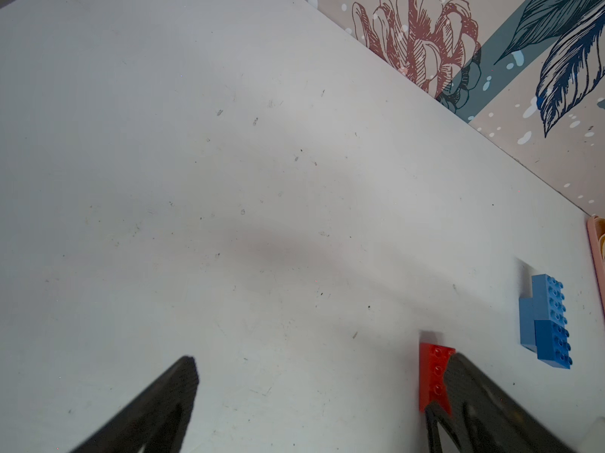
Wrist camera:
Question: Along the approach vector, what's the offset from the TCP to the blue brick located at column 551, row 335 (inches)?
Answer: Approximately 6.7in.

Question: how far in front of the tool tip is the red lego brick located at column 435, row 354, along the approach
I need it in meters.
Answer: Approximately 0.125m.

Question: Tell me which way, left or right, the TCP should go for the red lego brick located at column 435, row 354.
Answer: Right.

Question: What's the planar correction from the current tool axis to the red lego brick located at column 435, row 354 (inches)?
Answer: Right: 5.0in, down: 6.3in.

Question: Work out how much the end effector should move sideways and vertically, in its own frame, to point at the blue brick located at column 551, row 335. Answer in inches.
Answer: Right: 12.0in, down: 7.4in.

